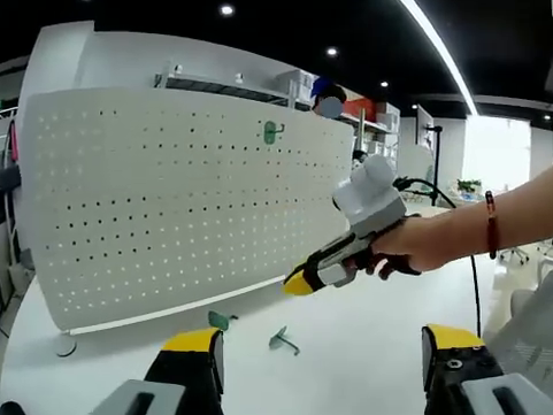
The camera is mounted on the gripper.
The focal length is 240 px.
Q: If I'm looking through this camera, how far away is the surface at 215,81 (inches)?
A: It's 85.5 inches away.
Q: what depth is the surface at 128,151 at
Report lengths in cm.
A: About 30.7 centimeters.
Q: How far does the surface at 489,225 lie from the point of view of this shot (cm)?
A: Somewhere near 17.0 centimeters.
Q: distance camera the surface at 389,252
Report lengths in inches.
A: The camera is 9.5 inches from the surface at 389,252.
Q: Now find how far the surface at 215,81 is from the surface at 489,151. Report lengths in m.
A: ~5.332 meters
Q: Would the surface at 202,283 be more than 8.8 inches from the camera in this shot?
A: yes
